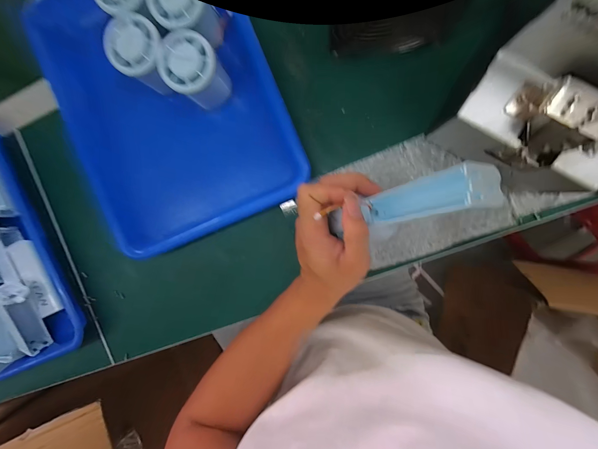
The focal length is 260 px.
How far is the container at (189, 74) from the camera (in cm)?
27.9
